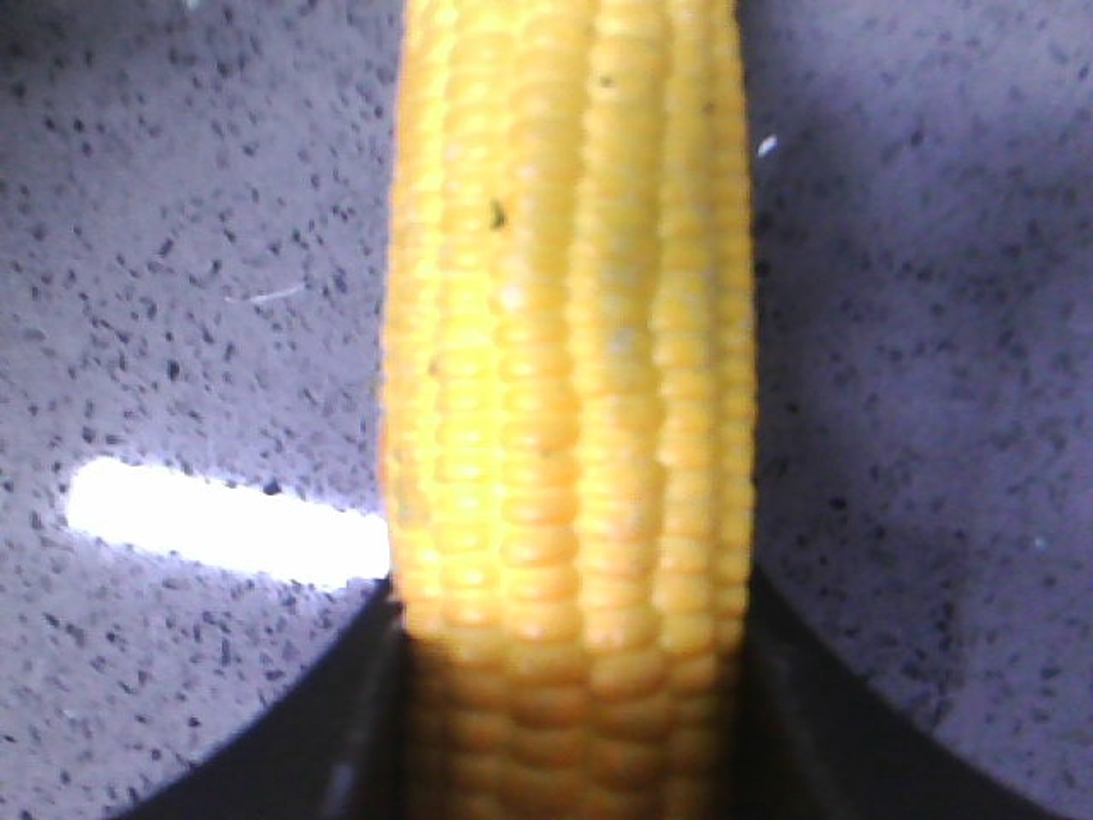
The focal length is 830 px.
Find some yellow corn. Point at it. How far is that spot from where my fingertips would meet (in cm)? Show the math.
Where the fingertips would meet: pixel (558, 619), depth ≈ 11.7 cm
Yellow corn: pixel (571, 349), depth ≈ 8.4 cm
Ahead = object depth - fingertip depth = 8.4 - 11.7 = -3.3 cm
Right of the fingertips ≈ 0.1 cm
Down from the fingertips ≈ -3.6 cm
Total distance = √(ahead² + right² + down²) = √((-3.3)² + 0.1² + (-3.6)²) = 4.9 cm
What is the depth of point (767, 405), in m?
0.14
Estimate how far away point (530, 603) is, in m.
0.08
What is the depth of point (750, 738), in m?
0.07
